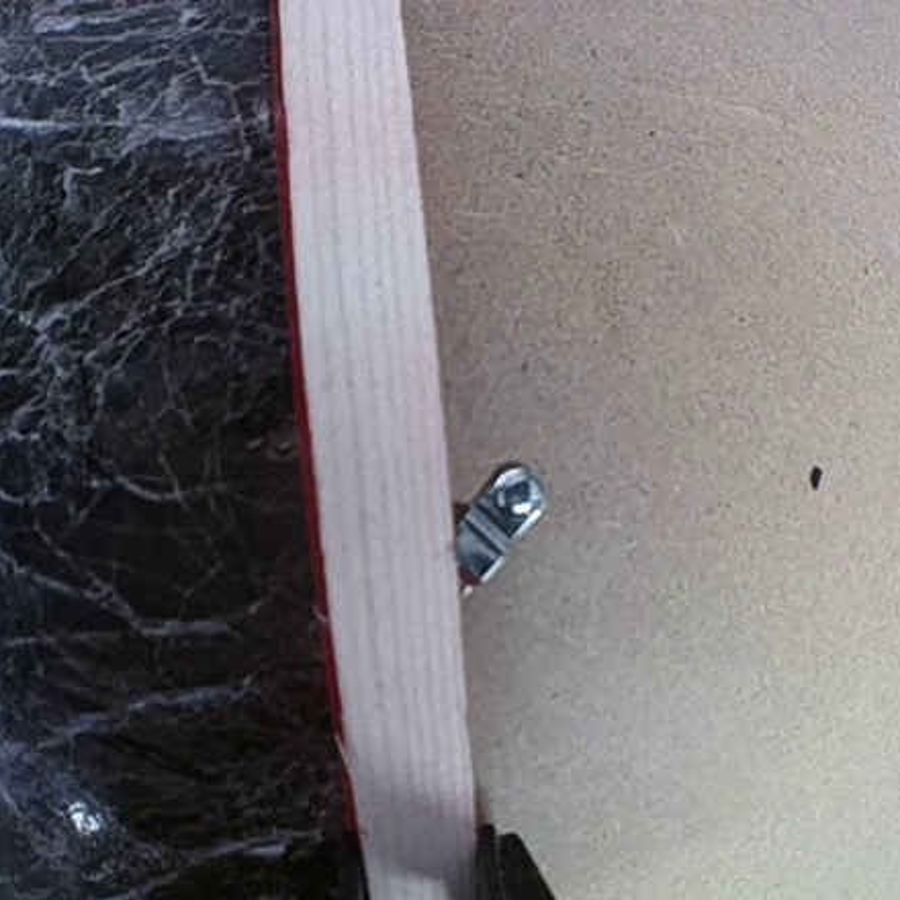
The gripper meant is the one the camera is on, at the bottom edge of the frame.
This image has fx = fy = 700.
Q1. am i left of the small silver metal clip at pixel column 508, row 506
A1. yes

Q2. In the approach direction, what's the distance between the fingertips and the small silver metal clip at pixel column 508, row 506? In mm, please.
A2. About 22 mm, forward only.

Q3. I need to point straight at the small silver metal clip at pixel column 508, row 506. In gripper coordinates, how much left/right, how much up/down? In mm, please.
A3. You'd move 11 mm to the right and 47 mm up.

